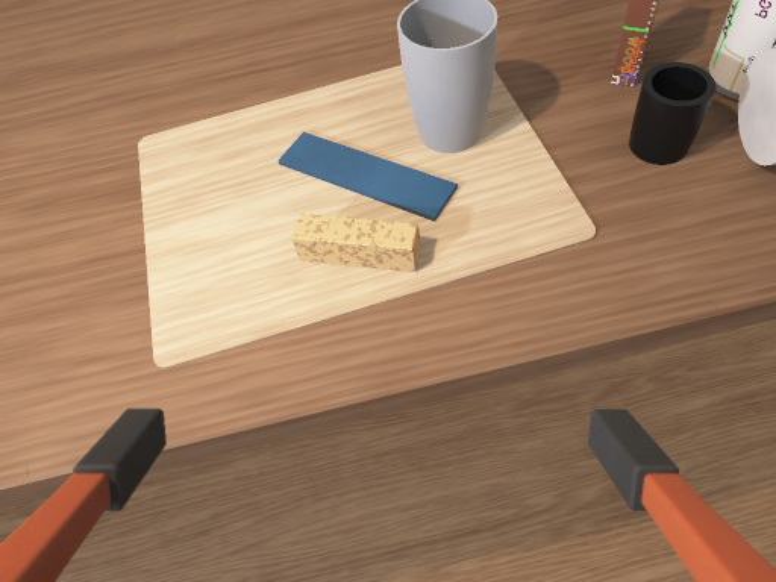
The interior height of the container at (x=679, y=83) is 4.7cm.
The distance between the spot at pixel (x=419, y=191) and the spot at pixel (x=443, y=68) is 7.9cm.
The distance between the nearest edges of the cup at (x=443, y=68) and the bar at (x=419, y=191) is 2.3cm.
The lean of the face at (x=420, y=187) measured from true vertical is 90°.
